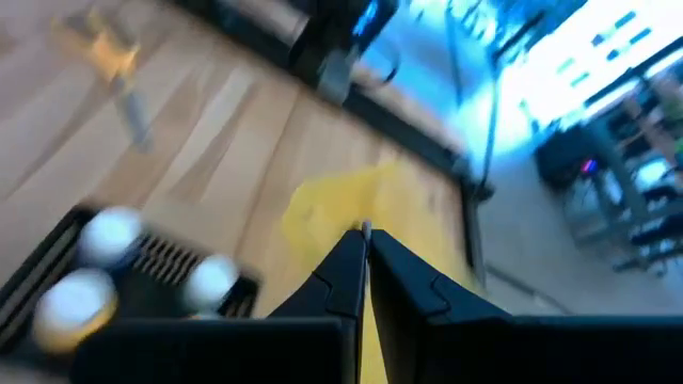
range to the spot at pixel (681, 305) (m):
3.5
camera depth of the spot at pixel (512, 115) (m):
3.6
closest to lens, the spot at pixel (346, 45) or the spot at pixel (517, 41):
spot at pixel (346, 45)
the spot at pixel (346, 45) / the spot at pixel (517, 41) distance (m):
4.4
